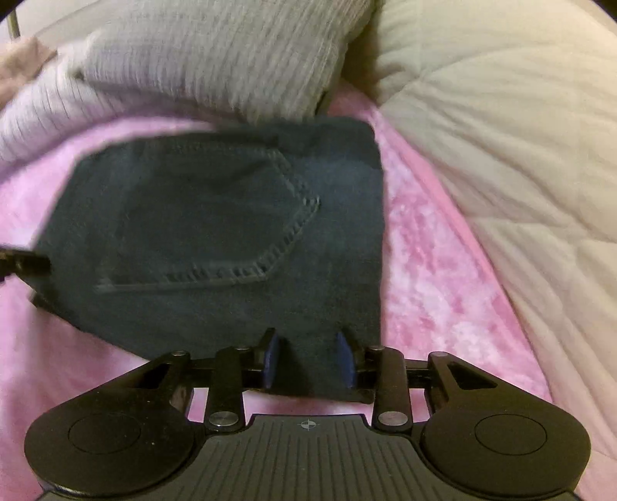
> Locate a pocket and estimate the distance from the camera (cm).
(216, 216), 19.5 centimeters
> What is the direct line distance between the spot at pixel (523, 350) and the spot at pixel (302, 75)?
35.4 centimeters
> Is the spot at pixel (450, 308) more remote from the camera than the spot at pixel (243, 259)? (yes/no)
Yes
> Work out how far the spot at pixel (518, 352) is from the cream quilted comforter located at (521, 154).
16.5 centimeters
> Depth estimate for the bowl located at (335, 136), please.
I don't see any bowl in this image.
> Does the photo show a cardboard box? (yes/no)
No
